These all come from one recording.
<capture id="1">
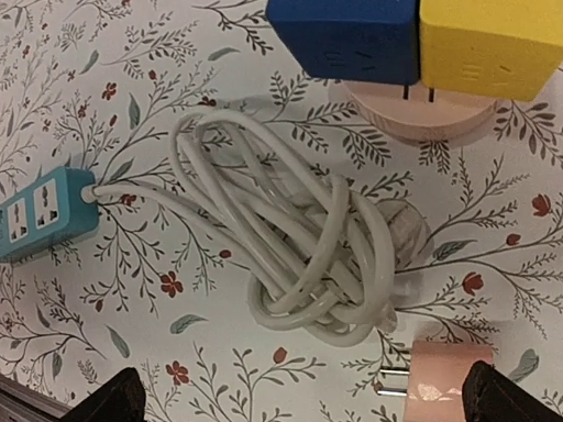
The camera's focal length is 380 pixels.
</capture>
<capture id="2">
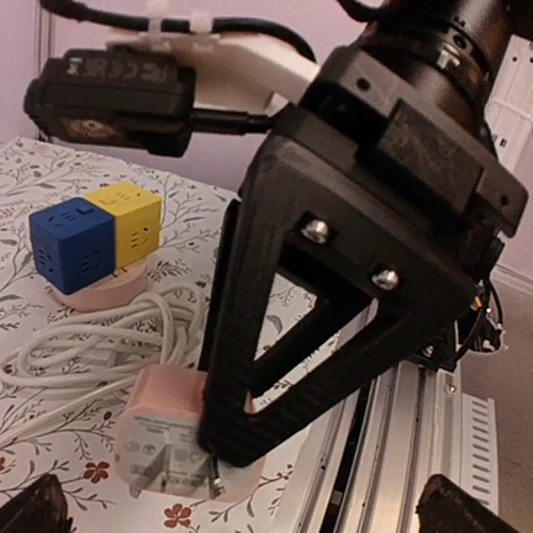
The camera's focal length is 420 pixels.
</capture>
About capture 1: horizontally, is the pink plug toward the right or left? right
